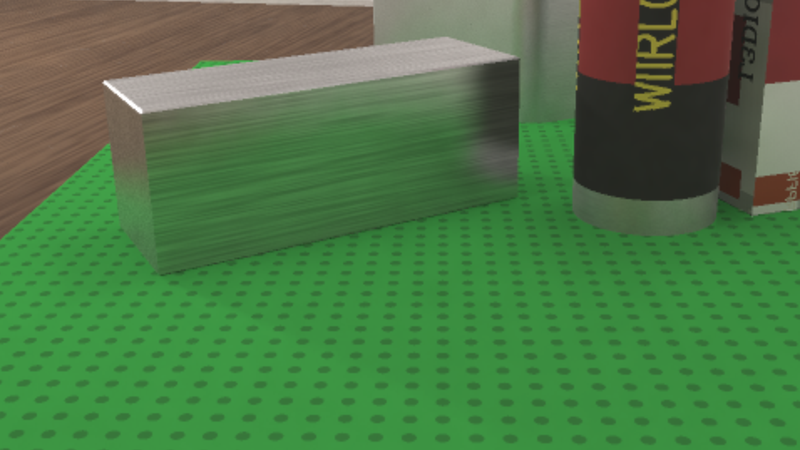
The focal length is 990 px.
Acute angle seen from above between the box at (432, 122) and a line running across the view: 29 degrees
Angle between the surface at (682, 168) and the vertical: 0 degrees
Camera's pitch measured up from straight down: 69 degrees
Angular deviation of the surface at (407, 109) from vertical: 0 degrees
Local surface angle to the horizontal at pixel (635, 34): 90 degrees
